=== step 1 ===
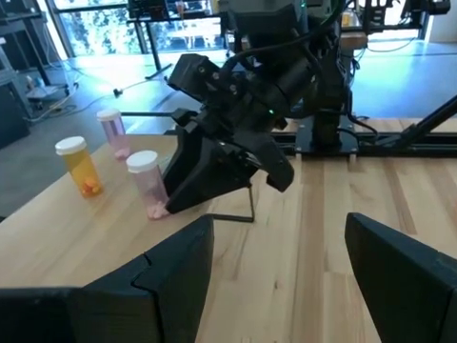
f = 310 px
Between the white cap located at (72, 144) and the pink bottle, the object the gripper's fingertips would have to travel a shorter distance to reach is the white cap.
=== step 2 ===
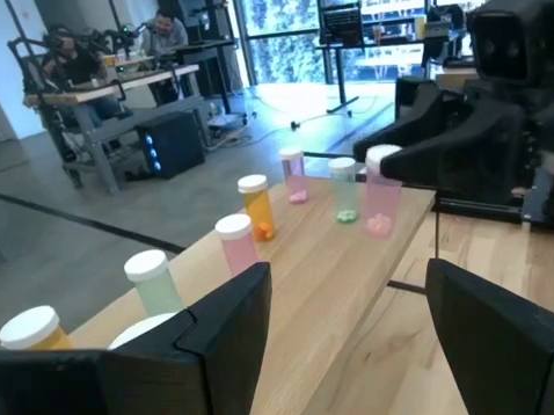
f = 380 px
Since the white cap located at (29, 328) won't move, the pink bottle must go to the left in the image to meet it.
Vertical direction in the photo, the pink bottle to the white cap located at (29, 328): down.
